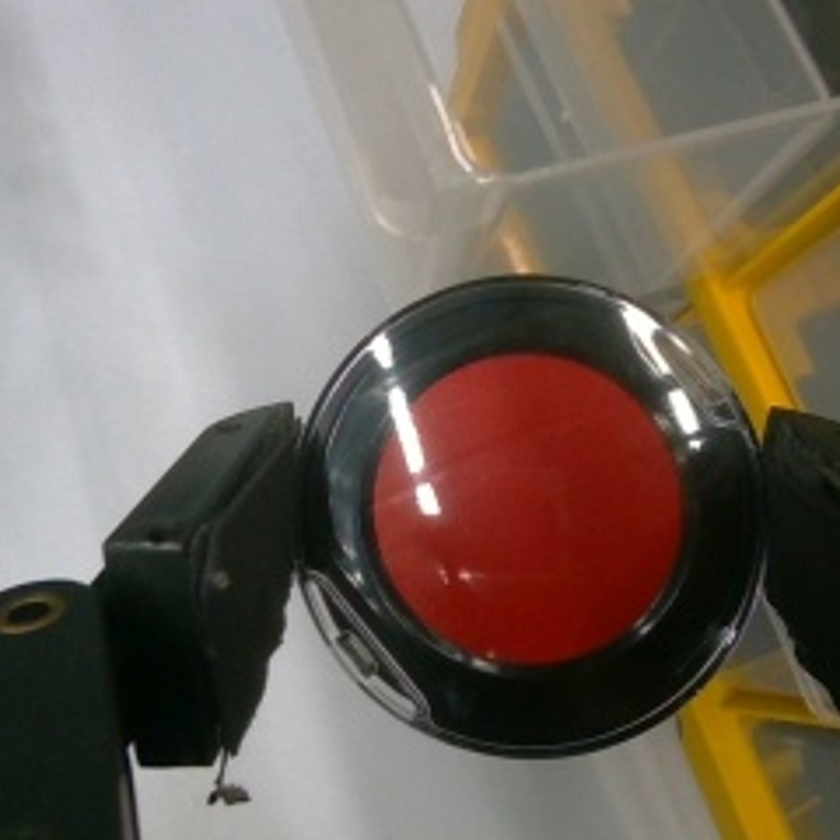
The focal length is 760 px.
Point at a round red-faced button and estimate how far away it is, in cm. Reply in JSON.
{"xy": [526, 477], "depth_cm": 8.3}
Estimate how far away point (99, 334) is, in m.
0.288
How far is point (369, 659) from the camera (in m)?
0.081
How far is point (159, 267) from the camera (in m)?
0.300
